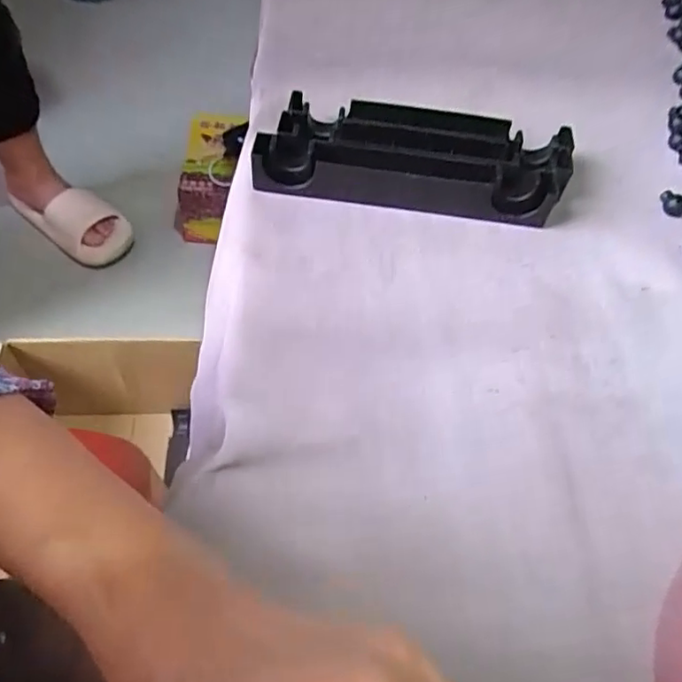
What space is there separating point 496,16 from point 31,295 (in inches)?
35.12

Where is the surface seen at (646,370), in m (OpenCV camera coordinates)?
(0.174, 0.017, 0.351)

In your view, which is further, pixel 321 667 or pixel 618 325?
pixel 618 325

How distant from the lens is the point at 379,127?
418 millimetres

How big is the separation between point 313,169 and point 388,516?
225mm

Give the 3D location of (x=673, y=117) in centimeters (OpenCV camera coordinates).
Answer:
(26.3, -17.7, 48.8)

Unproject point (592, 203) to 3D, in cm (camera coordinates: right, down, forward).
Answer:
(17.6, -9.7, 43.3)

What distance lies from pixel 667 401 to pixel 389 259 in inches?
7.06

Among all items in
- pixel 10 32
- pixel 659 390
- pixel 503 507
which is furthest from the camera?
pixel 10 32

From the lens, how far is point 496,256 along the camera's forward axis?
392 mm

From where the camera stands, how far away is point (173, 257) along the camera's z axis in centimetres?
105.4

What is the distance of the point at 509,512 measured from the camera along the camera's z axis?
11.77 inches

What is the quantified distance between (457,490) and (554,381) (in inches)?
3.52

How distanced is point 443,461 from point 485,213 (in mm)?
184

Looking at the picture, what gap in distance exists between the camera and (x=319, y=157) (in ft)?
1.305

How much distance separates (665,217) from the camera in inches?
16.98

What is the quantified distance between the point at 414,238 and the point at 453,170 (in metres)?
0.053

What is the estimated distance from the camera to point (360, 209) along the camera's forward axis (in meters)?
0.412

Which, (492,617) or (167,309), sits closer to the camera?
(492,617)

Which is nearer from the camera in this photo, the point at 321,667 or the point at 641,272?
the point at 321,667

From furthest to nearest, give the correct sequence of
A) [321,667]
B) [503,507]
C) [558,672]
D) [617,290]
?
1. [617,290]
2. [503,507]
3. [558,672]
4. [321,667]

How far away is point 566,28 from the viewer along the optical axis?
1.954 ft

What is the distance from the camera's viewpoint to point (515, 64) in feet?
1.906
